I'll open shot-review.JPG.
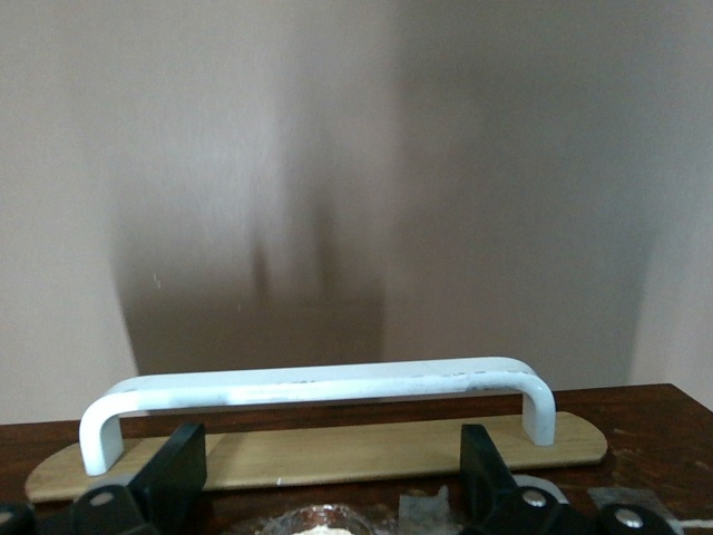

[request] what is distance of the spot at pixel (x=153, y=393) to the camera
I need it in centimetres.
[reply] 14.7 cm
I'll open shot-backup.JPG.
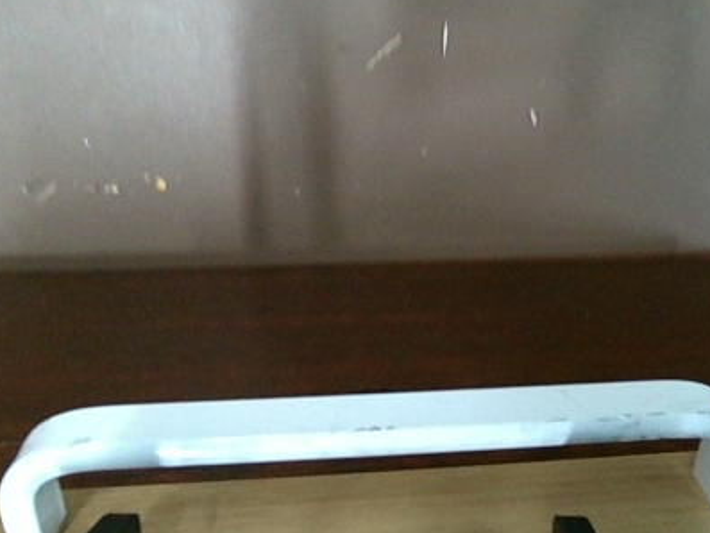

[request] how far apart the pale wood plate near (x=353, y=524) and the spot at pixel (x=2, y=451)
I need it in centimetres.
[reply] 10.2 cm
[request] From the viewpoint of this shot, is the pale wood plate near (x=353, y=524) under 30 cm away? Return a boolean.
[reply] true
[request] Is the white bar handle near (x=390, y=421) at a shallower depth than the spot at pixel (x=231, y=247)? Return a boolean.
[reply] true
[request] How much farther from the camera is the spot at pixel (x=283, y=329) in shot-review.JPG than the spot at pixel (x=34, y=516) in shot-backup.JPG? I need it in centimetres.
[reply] 14.6 cm
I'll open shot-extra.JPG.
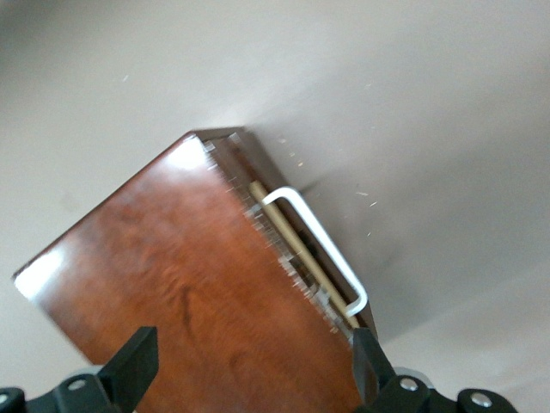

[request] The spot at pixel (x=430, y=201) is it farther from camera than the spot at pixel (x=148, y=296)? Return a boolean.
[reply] true
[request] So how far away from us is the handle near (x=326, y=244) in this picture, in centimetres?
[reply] 35.5 cm
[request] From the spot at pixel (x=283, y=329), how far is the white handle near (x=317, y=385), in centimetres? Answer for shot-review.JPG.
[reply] 15.3 cm
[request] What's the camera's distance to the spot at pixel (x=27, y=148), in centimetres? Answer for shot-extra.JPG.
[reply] 53.6 cm
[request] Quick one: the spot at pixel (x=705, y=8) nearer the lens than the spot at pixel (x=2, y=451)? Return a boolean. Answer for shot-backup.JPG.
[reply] false
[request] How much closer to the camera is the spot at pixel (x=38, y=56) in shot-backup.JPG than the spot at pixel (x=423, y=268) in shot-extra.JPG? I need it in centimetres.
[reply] 26.1 cm
